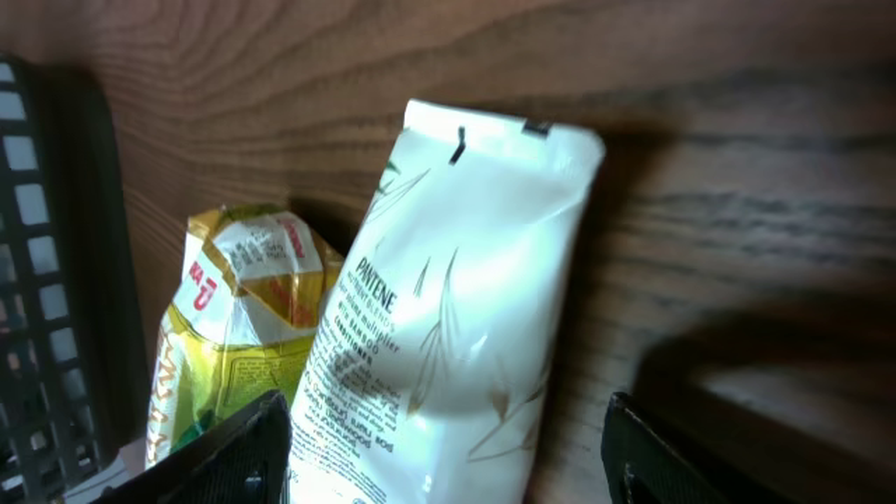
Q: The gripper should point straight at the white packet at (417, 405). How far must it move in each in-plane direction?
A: 0.005 meters left; 0.005 meters up.
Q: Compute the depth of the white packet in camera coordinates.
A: Approximately 0.091 meters.
